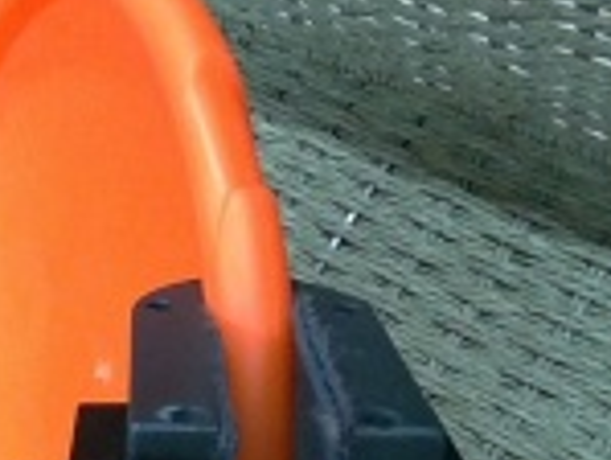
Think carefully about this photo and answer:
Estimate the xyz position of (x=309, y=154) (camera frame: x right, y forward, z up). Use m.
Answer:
(0.000, 0.324, 0.027)

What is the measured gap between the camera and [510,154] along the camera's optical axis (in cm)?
30.6

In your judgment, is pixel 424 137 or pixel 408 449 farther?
pixel 424 137

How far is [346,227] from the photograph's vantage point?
0.308 m

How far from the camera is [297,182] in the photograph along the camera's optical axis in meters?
0.320

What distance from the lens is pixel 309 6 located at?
312mm

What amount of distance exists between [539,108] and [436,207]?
43 millimetres

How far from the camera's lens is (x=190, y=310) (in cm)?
9.5

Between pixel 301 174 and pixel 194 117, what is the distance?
0.222 m

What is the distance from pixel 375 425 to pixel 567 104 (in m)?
0.227

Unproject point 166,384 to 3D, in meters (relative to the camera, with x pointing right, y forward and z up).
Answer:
(-0.013, 0.080, -0.014)

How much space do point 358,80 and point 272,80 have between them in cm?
3.2

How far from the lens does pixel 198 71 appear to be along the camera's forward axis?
0.103m

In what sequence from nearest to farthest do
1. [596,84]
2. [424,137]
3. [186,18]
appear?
[186,18] → [596,84] → [424,137]

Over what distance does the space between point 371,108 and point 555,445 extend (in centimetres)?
12.9

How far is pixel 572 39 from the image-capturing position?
0.842 feet

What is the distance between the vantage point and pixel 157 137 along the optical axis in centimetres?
16.2

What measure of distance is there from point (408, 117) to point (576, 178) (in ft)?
0.192

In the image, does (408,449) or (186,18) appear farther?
(186,18)

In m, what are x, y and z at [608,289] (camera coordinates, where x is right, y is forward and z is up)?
(0.088, 0.282, -0.018)

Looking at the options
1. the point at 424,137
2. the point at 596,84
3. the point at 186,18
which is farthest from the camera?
the point at 424,137

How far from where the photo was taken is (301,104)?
333 mm
